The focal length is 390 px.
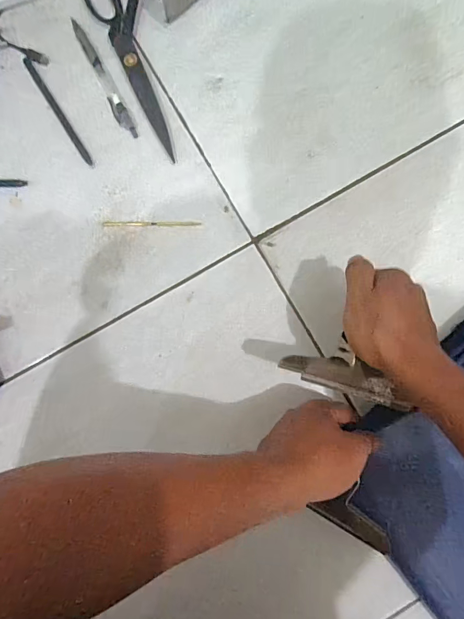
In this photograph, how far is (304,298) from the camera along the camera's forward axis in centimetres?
41.5

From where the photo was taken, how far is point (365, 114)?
0.428 metres

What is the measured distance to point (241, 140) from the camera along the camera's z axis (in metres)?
0.417

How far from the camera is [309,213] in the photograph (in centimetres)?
42.5

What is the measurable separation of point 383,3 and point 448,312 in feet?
1.176

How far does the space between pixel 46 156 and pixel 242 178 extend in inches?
8.29

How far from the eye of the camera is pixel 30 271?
407mm

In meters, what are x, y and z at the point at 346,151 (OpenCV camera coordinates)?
(0.125, -0.173, 0.425)

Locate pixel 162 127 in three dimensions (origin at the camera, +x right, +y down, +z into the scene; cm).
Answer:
(-7.4, -19.4, 41.3)

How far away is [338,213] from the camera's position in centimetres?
42.8

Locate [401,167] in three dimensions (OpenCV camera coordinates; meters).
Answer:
(0.187, -0.158, 0.429)

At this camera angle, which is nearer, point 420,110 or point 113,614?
point 113,614

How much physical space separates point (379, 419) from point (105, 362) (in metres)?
0.276

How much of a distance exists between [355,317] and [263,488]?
0.149m

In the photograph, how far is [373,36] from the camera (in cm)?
44.1

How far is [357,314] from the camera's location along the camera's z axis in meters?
0.314

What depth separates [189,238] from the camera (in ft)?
1.367

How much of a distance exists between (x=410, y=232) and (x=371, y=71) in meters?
0.187

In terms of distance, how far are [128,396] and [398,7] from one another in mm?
524
